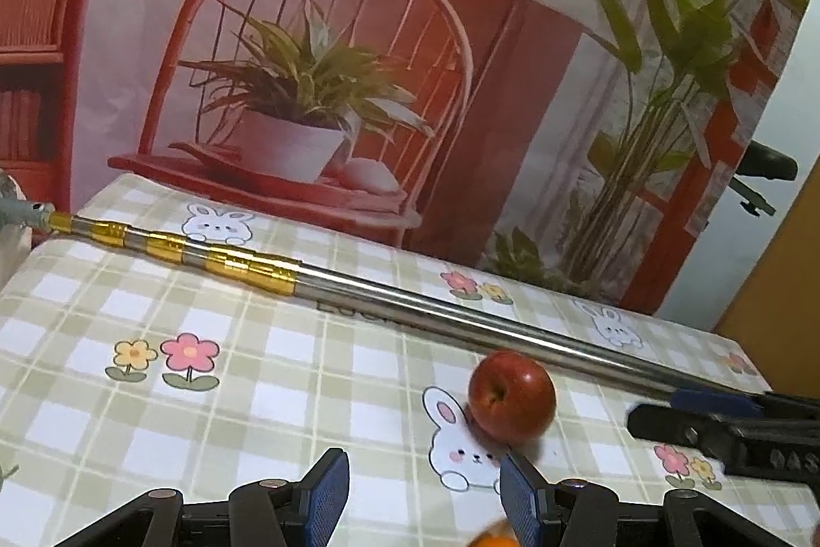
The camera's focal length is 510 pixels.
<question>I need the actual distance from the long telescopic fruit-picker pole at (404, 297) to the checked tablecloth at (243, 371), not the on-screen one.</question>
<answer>0.154 m</answer>
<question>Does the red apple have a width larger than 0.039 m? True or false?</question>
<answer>true</answer>
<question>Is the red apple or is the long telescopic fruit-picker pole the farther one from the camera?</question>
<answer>the long telescopic fruit-picker pole</answer>
